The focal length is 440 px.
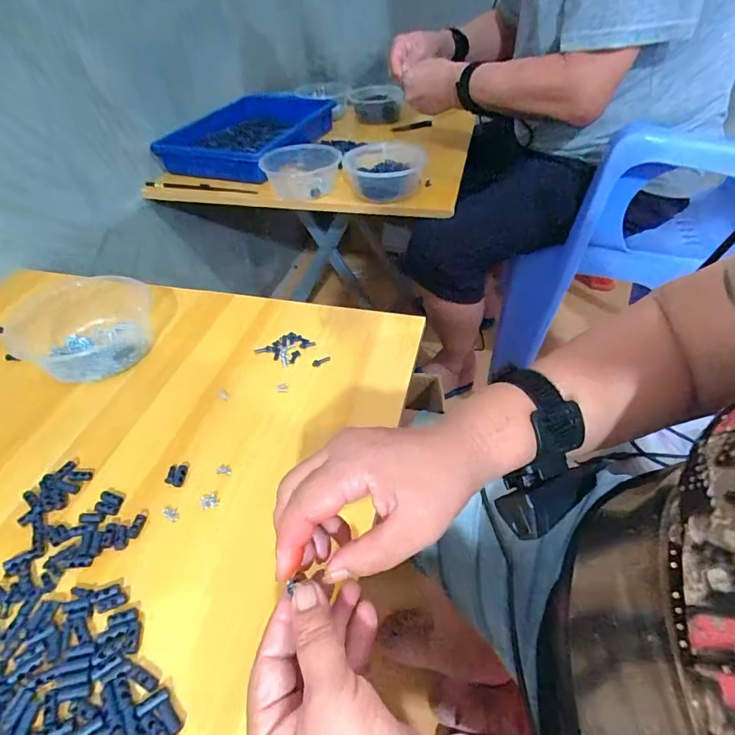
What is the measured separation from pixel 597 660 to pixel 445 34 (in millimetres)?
872

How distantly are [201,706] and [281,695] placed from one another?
9.4 cm

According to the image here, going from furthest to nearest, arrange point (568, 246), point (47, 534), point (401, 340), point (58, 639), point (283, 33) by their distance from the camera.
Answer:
point (283, 33), point (568, 246), point (401, 340), point (47, 534), point (58, 639)

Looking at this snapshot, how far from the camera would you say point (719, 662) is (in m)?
0.167

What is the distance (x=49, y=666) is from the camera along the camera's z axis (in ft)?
0.913

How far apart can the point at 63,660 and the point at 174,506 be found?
11.3 cm

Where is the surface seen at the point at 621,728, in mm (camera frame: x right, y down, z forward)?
(112, 160, 196)

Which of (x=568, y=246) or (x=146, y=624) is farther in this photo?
(x=568, y=246)

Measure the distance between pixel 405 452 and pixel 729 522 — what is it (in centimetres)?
14.3

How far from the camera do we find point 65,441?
404mm

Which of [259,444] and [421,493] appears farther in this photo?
[259,444]

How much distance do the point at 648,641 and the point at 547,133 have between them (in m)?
0.649

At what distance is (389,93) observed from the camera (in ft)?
2.974

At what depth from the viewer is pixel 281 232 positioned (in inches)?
44.91

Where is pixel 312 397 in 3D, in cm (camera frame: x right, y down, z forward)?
(-5.4, 2.9, 43.6)

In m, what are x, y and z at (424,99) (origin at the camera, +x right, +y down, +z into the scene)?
(0.092, -0.430, 0.713)

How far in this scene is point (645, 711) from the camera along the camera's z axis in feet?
0.624

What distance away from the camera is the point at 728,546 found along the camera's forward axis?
0.182 m

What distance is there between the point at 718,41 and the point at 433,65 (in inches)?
14.86

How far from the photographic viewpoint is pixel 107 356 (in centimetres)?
45.5

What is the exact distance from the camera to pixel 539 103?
596 mm

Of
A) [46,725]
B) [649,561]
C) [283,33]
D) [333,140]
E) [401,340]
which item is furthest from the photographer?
[283,33]

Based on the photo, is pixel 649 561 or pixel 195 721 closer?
pixel 649 561
